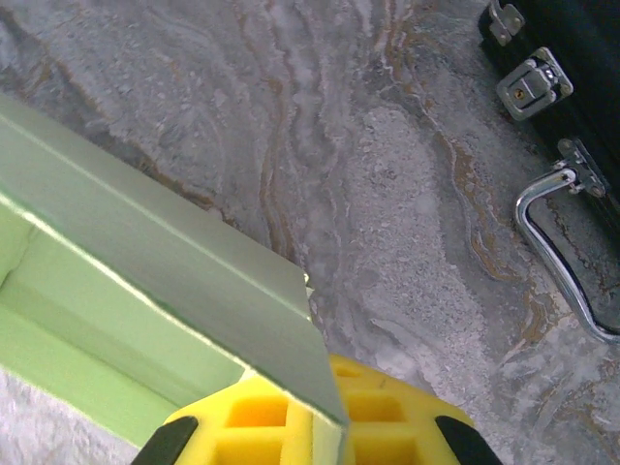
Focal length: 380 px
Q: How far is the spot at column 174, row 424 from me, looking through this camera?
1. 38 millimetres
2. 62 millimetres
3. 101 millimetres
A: 2. 62 millimetres
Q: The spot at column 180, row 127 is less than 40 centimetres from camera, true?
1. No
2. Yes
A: 2. Yes
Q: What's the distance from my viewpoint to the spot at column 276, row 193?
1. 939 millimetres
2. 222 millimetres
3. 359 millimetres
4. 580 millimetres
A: 2. 222 millimetres
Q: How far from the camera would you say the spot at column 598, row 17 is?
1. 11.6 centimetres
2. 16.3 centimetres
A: 2. 16.3 centimetres
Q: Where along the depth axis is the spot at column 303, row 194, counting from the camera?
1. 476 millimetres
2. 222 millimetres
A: 2. 222 millimetres
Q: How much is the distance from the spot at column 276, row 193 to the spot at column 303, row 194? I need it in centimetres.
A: 1.6 centimetres
